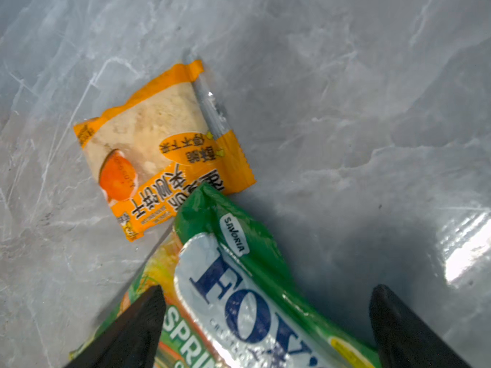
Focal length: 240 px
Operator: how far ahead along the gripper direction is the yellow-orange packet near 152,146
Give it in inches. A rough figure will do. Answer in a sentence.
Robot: For the fingertips to be even with the yellow-orange packet near 152,146, the arm must advance 2 in.
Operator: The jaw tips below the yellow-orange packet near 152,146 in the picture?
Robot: Yes.
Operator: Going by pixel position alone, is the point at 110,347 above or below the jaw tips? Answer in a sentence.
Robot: In the frame, the point at 110,347 is below the jaw tips.
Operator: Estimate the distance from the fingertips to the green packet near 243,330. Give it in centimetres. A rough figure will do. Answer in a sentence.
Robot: Measured at the fingertips, my distance to the green packet near 243,330 is 2 cm.
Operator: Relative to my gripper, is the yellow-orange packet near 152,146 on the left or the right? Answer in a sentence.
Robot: To grasp the yellow-orange packet near 152,146, the jaws have to slide left.
